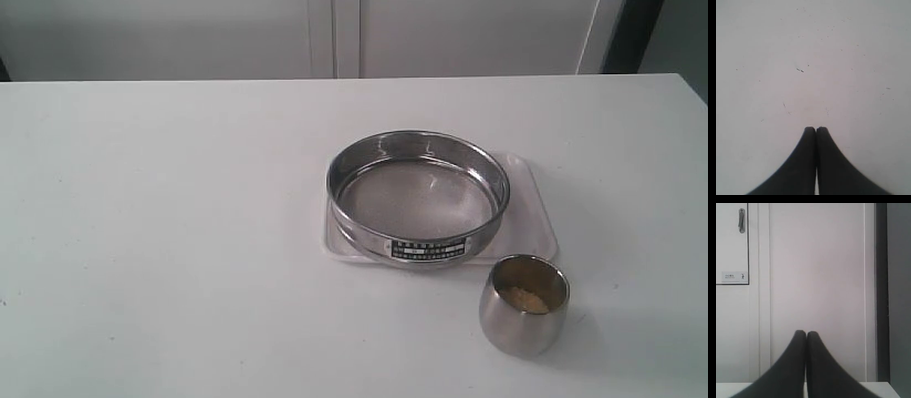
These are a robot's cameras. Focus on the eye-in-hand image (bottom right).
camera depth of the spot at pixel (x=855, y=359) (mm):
1063
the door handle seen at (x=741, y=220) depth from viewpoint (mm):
1007
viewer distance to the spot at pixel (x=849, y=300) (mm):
1049
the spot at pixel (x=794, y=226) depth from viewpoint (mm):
1029
